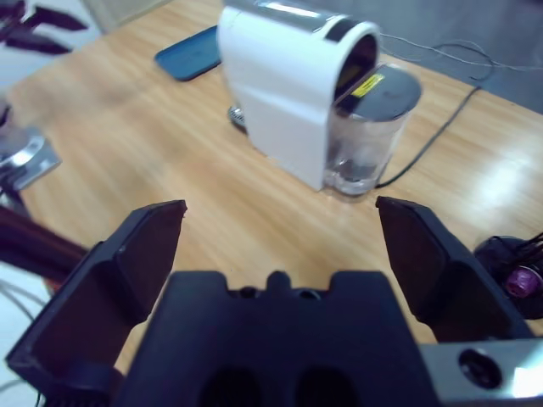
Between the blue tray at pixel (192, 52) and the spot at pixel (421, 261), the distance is 80.5 cm.
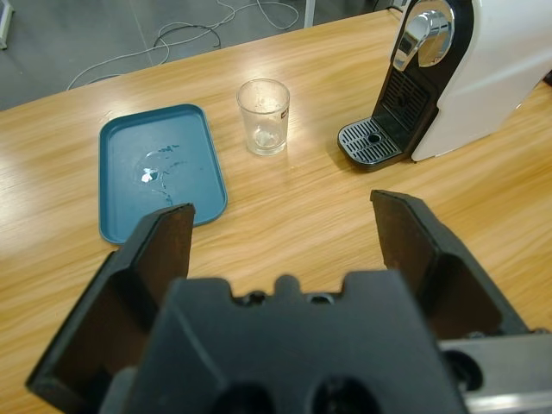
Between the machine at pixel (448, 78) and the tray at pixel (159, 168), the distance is 39.1 cm.
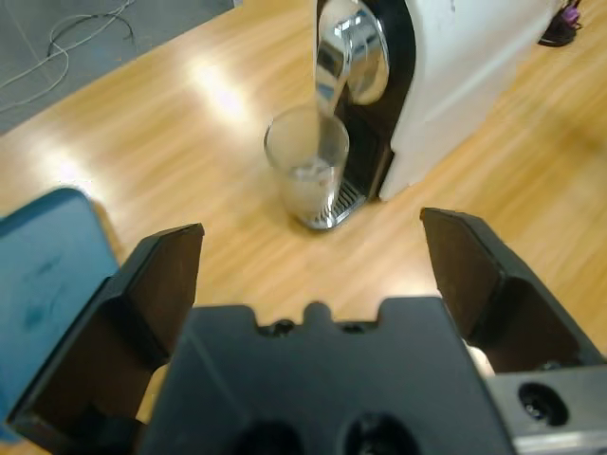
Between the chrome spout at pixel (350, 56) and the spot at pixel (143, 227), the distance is 28.4 cm.
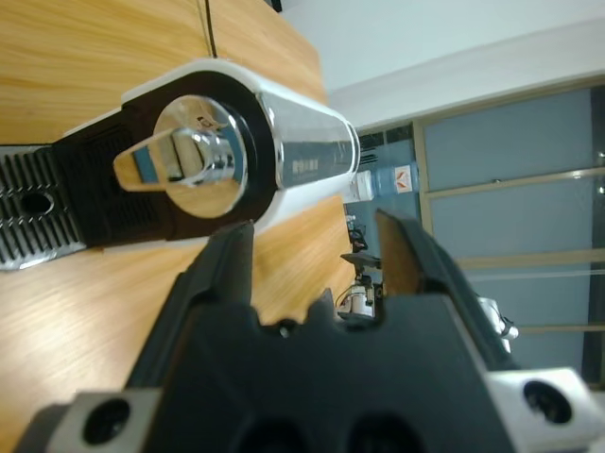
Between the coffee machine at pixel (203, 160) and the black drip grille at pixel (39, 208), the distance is 15.4 cm.
